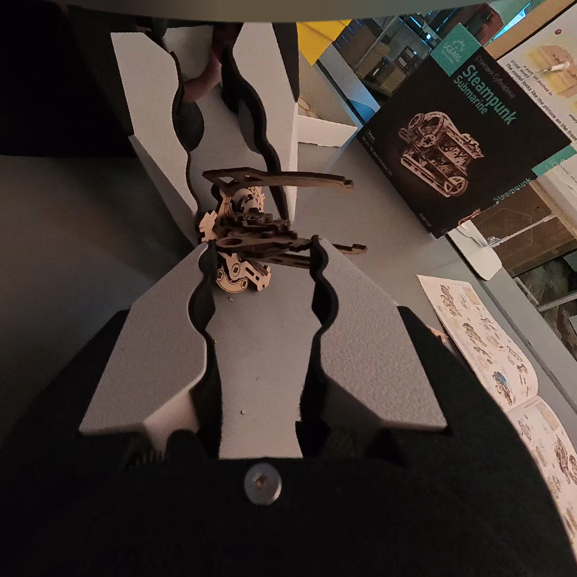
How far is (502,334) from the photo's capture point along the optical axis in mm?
414

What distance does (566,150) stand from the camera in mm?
345

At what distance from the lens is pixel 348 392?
7.1 centimetres

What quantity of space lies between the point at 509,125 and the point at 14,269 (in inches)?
18.73

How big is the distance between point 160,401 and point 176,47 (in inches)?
6.67

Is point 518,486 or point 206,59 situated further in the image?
point 206,59

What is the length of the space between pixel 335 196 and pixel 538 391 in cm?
34.2

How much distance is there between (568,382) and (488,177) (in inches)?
13.03

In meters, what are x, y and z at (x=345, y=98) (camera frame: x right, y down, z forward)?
(0.101, -0.349, 0.549)

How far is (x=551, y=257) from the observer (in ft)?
7.591

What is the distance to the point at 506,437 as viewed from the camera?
0.216ft

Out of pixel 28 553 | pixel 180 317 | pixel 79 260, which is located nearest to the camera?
pixel 28 553

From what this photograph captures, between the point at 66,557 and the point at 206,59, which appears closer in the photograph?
the point at 66,557

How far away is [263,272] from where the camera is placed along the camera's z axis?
0.194 meters

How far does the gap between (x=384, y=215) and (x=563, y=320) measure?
4564 mm

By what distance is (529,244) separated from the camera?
92.47 inches

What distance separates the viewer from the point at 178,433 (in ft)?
0.201

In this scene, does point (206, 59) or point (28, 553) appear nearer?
point (28, 553)

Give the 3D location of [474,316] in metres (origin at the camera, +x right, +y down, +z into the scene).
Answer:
(0.222, 0.030, 0.399)

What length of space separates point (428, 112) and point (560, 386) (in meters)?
0.415

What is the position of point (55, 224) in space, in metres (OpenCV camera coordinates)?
(-0.116, -0.033, 0.144)

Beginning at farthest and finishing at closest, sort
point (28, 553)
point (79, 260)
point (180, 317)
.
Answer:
point (79, 260) → point (180, 317) → point (28, 553)

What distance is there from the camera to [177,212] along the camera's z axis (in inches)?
6.06
